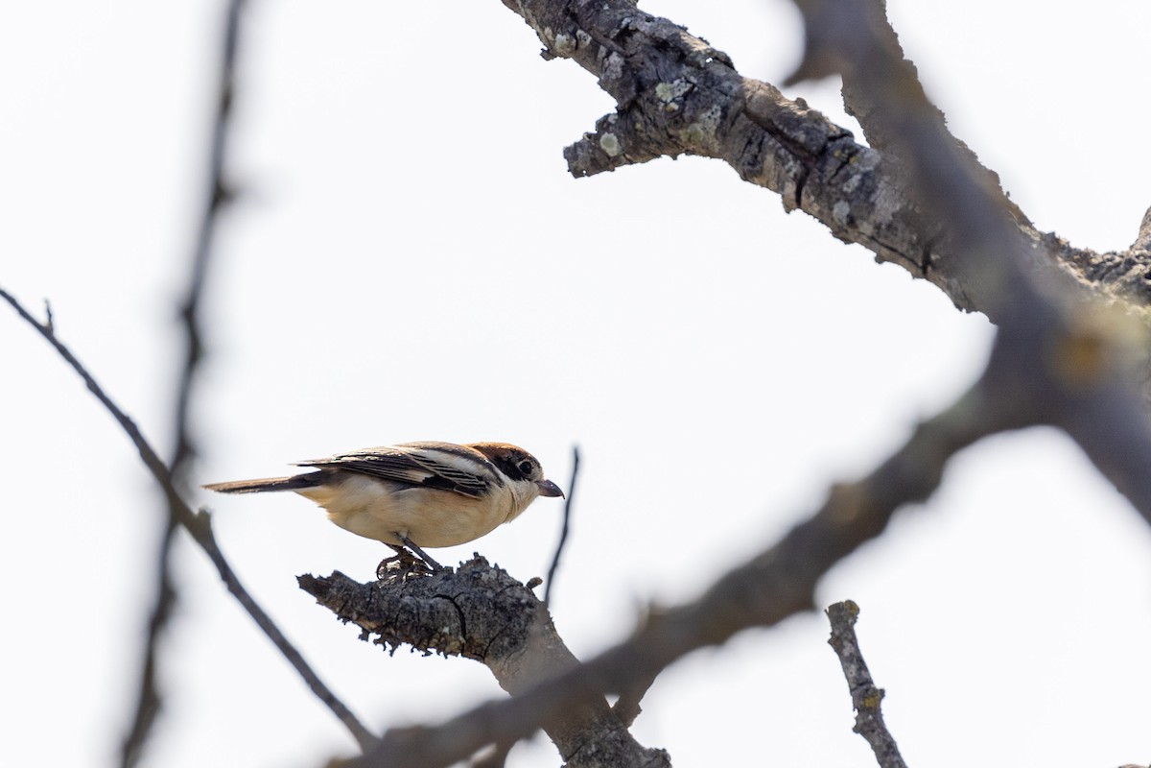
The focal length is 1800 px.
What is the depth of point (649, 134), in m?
0.60
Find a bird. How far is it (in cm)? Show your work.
Location: (416, 492)
Edge pixels: (202, 486), (562, 492)
Size in pixels = √((562 − 202)² + (492 − 486)²) = 360 px
True size ≈ 17.0 cm
Distance from the camera = focal length × true size ÷ size in pixels = 1800 × 17.0 ÷ 360 = 85.0 cm
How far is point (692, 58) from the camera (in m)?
0.60
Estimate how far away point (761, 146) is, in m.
0.58
